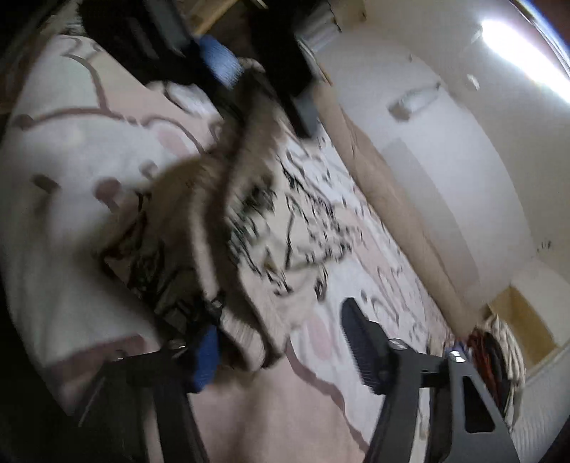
larger camera distance pixel (409, 114) or pixel (176, 265) = Pixel (409, 114).
camera depth of pixel (375, 146) = 119.1 centimeters.
pixel (357, 127) distance to camera = 107.5 centimeters.
pixel (350, 239) z-depth = 41.1 centimeters.
